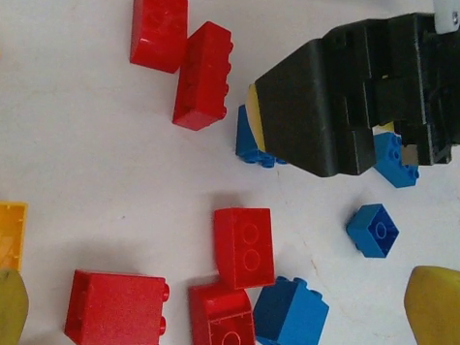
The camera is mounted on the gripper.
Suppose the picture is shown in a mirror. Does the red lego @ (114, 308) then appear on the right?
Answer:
yes
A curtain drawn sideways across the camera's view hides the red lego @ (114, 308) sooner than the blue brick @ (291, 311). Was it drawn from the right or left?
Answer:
left
